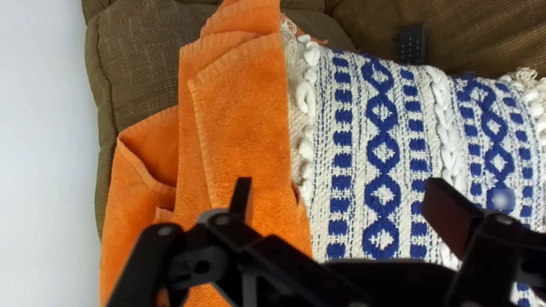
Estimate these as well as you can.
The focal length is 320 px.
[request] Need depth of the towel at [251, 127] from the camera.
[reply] The z-distance from the camera to the towel at [251, 127] is 27.0 cm.
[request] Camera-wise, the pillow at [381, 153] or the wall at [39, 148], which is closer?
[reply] Out of the pillow at [381, 153] and the wall at [39, 148], closest to the camera is the pillow.
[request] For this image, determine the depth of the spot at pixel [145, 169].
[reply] Relative to the camera, the spot at pixel [145, 169] sits at a depth of 39.2 cm.
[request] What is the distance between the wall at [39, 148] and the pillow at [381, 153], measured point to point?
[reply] Between the wall at [39, 148] and the pillow at [381, 153], the distance is 53.5 cm.
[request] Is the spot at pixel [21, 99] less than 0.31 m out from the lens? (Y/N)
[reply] N.
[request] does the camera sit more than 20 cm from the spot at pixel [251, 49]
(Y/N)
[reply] Y.
